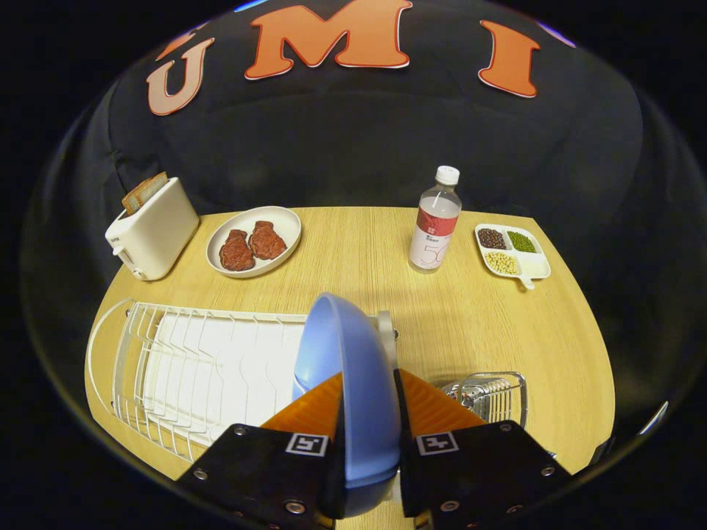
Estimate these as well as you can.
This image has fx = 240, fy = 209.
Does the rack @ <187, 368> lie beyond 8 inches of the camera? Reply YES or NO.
YES
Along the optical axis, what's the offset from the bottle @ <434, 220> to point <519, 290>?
About 1.9 inches
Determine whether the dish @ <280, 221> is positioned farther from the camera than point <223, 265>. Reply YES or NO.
YES
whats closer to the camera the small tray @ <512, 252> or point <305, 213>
The small tray @ <512, 252>
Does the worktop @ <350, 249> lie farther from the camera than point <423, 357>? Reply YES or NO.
YES
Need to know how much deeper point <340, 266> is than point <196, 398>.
About 6.3 inches
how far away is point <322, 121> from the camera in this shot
About 16.9 inches
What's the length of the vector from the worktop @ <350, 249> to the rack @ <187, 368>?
About 13.8 inches
